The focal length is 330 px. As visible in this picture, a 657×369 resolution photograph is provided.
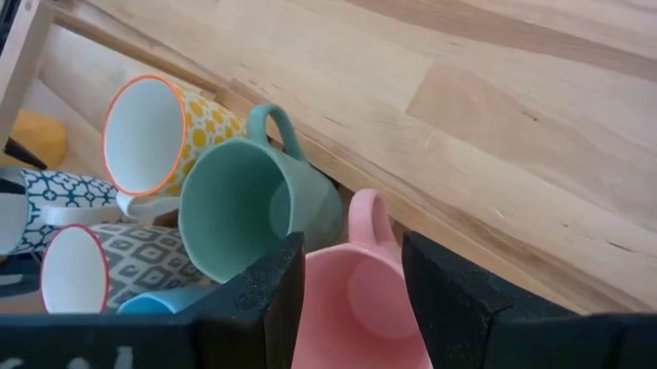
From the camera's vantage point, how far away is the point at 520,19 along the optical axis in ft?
0.767

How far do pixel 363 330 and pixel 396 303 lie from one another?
0.032 meters

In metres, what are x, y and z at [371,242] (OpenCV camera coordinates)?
(0.024, 0.030, 0.180)

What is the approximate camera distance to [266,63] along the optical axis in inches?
12.75

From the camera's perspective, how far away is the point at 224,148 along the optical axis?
209mm

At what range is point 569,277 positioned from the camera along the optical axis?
0.213 m

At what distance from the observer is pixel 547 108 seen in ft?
0.735

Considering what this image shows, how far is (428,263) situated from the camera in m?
0.086

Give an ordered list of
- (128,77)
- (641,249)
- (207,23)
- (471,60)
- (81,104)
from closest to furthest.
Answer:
(641,249), (471,60), (207,23), (128,77), (81,104)

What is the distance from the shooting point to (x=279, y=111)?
0.767 feet

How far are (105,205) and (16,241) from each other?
7.5 centimetres

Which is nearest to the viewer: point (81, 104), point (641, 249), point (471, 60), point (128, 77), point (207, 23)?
point (641, 249)

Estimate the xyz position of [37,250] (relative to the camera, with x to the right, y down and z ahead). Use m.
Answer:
(-0.272, 0.060, 0.312)

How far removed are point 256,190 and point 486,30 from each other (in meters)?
0.211

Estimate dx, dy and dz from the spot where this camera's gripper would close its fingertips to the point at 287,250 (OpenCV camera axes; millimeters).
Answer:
(-21, -2, -20)

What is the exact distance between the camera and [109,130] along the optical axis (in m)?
0.247

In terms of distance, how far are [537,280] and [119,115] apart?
316 millimetres

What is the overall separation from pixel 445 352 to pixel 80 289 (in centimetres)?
31.3

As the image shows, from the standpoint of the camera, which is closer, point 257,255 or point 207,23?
point 257,255

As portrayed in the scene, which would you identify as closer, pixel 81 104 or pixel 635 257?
pixel 635 257

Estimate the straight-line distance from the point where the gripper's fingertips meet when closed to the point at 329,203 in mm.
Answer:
123

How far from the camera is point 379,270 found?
252 millimetres

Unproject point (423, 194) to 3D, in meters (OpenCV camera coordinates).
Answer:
(0.074, 0.005, 0.254)

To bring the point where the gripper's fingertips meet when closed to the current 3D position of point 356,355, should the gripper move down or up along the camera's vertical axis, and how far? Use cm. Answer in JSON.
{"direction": "down", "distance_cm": 9.7}

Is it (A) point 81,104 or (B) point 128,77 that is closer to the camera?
(B) point 128,77

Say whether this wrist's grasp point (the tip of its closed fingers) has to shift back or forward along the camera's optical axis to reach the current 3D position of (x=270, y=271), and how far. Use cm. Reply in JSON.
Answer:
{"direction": "back", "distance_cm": 3.3}

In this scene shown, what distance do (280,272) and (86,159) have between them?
0.477m
